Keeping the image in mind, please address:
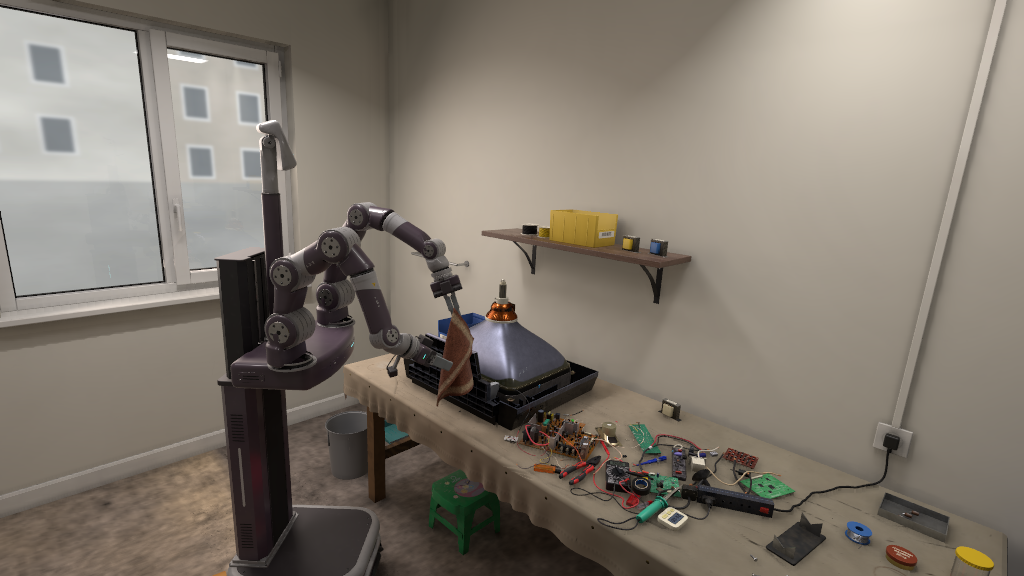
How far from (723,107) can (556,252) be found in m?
0.913

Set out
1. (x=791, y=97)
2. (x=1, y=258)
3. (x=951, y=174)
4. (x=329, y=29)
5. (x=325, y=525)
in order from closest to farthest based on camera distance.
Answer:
(x=951, y=174) → (x=791, y=97) → (x=325, y=525) → (x=1, y=258) → (x=329, y=29)

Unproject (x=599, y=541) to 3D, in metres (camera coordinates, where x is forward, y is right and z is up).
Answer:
(1.297, 0.227, -0.659)

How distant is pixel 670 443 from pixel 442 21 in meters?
2.343

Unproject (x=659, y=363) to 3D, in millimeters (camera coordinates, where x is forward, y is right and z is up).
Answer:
(2009, 594, -304)

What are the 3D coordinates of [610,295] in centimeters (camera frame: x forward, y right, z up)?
(213.0, 42.1, -3.2)

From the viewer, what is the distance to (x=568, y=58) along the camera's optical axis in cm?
212.1

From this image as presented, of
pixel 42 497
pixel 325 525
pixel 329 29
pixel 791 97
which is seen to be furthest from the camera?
pixel 329 29

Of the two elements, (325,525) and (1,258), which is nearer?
(325,525)

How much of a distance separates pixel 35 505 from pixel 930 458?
3461mm

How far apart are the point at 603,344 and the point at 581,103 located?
103.5cm

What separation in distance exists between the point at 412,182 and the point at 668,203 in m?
1.678

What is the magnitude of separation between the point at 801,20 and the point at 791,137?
34.2 centimetres

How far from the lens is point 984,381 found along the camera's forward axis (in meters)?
1.333

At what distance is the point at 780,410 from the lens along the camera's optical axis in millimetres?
1707

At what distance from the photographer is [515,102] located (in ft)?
7.748

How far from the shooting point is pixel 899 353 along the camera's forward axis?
145.4 cm

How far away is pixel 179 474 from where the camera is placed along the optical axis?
2.507 m

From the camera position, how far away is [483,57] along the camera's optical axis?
97.22 inches

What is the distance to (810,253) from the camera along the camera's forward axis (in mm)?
1581

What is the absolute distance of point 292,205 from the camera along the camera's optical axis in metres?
2.876

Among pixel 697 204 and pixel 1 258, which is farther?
pixel 1 258

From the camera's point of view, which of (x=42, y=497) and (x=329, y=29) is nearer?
(x=42, y=497)
